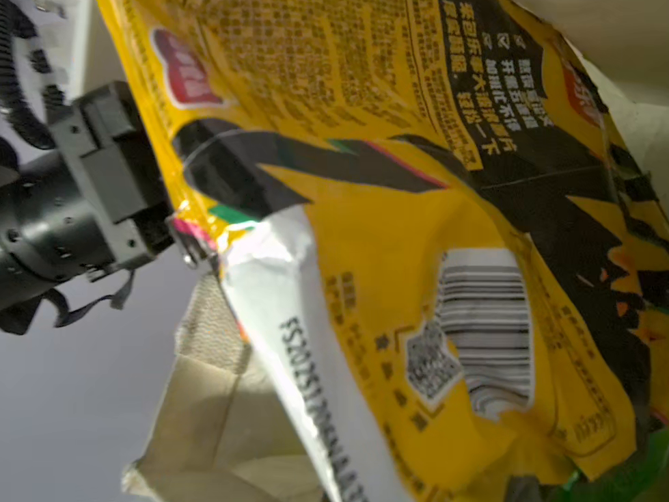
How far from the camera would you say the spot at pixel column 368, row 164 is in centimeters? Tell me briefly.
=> Estimated at 8.7 centimeters.
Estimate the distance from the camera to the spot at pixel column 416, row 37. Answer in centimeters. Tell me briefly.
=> Depth: 12.1 centimeters.
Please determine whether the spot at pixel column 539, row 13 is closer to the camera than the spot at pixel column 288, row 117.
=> No
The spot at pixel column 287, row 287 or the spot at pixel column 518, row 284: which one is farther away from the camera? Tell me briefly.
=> The spot at pixel column 518, row 284, by depth.
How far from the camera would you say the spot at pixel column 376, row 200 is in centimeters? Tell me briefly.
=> Maybe 8.0 centimeters.
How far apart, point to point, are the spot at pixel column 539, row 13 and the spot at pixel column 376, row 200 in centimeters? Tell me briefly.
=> About 13.0 centimeters apart.
